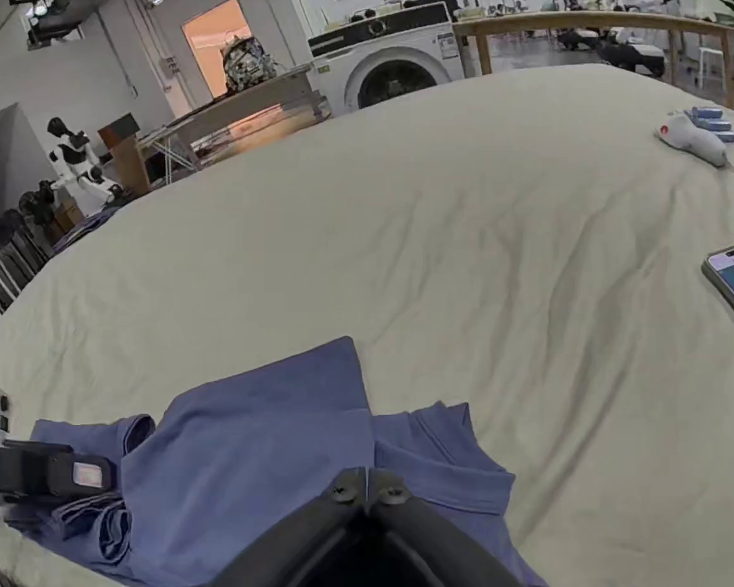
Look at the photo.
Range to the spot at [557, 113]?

about 531 millimetres

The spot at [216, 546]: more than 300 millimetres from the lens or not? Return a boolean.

false

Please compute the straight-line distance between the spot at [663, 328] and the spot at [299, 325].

about 287 millimetres

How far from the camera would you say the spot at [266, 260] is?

about 419 millimetres

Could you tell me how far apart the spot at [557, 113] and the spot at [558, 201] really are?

about 333 millimetres

